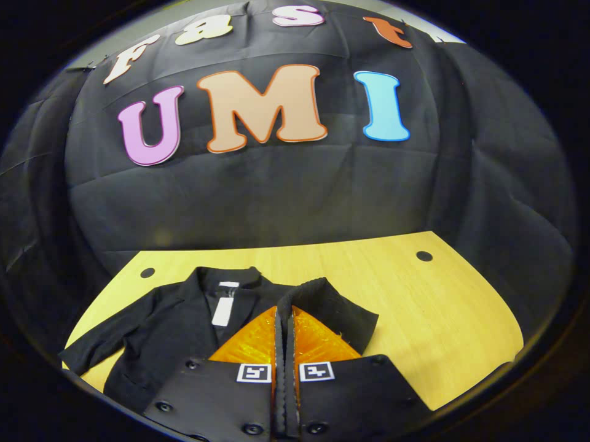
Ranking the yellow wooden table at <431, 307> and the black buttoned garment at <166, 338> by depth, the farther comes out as the yellow wooden table.
